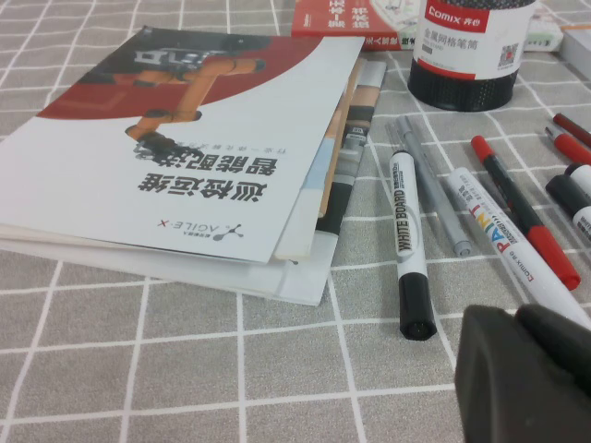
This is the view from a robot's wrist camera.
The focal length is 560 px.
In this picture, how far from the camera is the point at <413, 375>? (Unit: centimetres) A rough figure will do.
25 centimeters
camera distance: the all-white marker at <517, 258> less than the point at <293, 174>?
Yes
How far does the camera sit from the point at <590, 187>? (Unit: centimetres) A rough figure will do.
33 centimeters
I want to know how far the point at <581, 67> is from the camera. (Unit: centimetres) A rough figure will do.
48 centimeters
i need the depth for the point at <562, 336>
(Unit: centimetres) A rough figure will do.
10 centimeters
